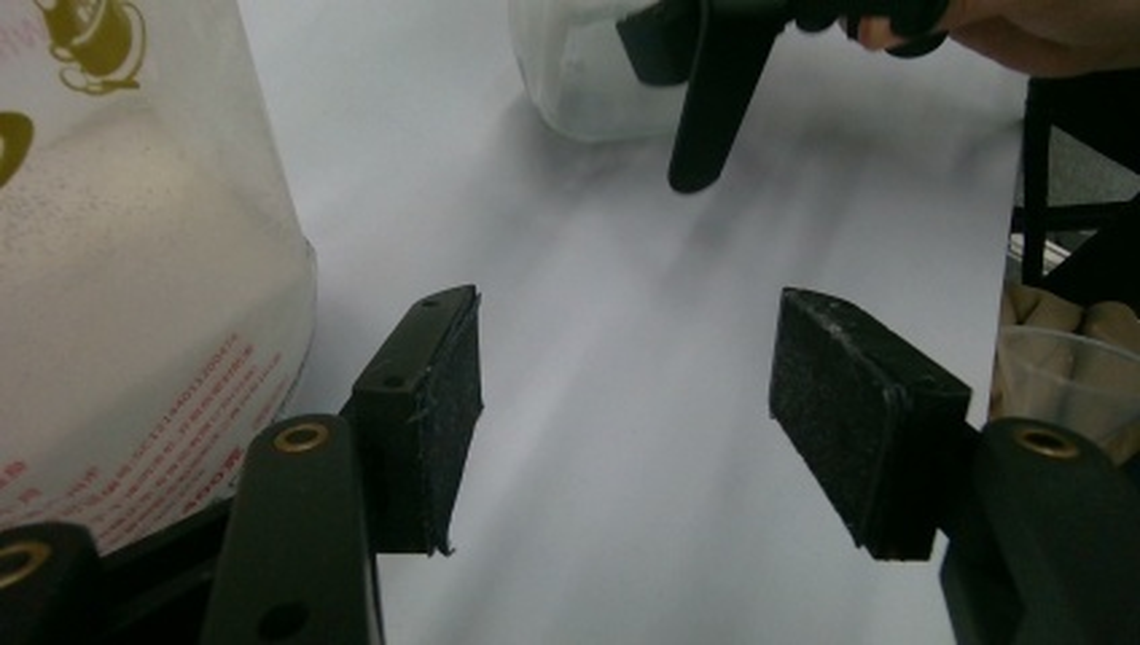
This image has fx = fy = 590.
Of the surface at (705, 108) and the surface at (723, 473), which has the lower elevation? The surface at (723, 473) is lower.
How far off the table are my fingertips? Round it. I'd estimate 3 inches.
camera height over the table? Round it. It's 7 inches up.
